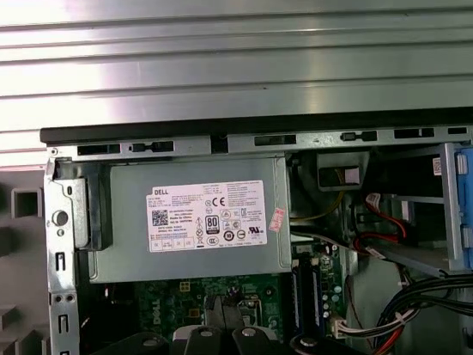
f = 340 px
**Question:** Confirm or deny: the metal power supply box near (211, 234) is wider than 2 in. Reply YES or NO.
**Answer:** YES.

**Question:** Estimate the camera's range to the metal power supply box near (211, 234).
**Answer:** 224 mm.

